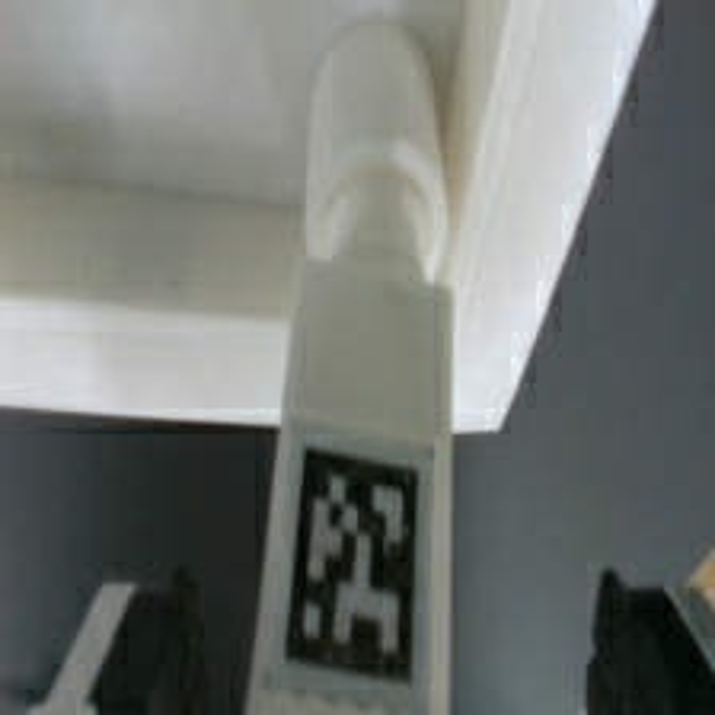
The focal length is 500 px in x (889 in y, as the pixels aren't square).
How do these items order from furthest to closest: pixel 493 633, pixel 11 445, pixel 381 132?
pixel 493 633, pixel 11 445, pixel 381 132

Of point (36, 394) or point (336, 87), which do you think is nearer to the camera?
point (336, 87)

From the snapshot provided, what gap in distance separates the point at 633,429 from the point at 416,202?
14.8 centimetres

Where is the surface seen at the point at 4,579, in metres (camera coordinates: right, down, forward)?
(-0.178, 0.064, 0.250)

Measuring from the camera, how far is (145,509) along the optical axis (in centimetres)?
22.5

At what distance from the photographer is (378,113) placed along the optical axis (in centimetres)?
10.8

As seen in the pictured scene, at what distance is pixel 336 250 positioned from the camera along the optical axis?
0.348 feet

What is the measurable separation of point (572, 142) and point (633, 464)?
147 mm

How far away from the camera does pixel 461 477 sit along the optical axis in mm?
222

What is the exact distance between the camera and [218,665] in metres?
0.310

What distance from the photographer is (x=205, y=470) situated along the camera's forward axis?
0.699 feet

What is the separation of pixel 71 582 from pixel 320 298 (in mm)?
223

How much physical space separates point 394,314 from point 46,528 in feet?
0.679

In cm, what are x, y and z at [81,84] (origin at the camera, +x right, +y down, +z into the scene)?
(-7.0, -3.7, 12.6)

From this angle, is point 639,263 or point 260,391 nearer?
point 260,391

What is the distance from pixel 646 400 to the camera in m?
0.202

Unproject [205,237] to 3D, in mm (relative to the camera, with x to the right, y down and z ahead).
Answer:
(-42, -17, 136)

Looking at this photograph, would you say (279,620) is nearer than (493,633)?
Yes

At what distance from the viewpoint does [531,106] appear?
0.104 meters

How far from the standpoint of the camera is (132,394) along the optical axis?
0.140 m

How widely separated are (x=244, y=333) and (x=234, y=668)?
0.219 m

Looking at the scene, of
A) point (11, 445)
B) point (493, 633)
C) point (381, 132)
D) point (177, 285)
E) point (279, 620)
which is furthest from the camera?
point (493, 633)
